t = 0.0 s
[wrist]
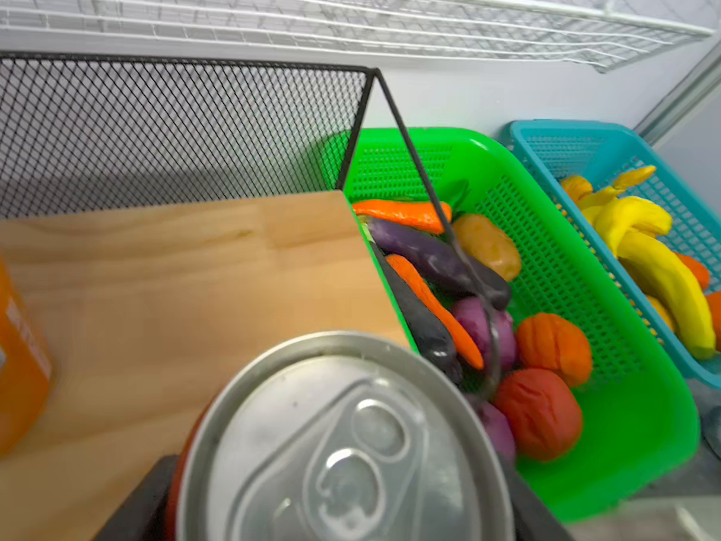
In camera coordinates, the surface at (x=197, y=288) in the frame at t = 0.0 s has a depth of 206 millimeters.
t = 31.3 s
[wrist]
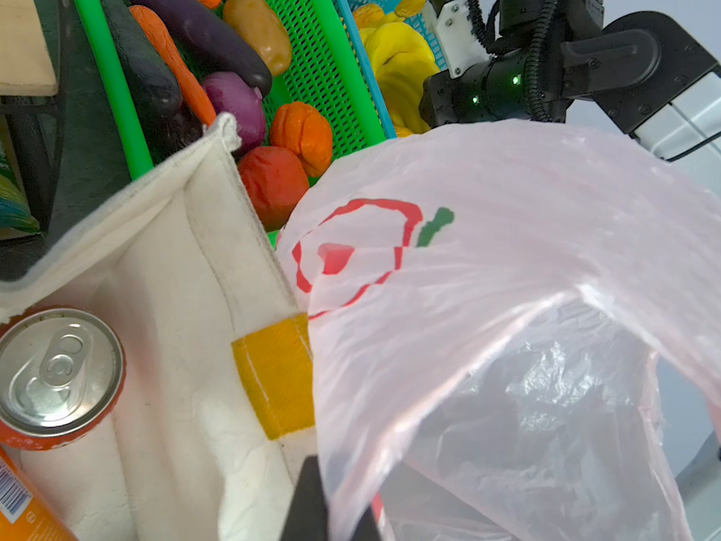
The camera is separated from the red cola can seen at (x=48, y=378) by 174 millimeters.
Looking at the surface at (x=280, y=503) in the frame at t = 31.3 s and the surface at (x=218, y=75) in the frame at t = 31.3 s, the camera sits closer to the surface at (x=280, y=503) in the frame at t = 31.3 s.
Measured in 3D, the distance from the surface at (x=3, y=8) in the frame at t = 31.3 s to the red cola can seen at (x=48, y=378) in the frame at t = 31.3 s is 153 millimeters.
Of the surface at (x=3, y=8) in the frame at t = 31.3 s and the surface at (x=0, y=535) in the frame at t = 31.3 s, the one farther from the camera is the surface at (x=0, y=535) in the frame at t = 31.3 s.
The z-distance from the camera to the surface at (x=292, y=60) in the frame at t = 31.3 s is 450 millimeters.
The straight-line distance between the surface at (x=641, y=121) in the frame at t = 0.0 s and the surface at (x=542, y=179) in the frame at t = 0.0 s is 320 millimeters.
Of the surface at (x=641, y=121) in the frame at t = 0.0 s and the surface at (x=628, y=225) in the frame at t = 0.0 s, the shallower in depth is the surface at (x=628, y=225) in the frame at t = 0.0 s.
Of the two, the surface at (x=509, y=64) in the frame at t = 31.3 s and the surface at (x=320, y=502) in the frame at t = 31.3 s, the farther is the surface at (x=509, y=64) in the frame at t = 31.3 s.
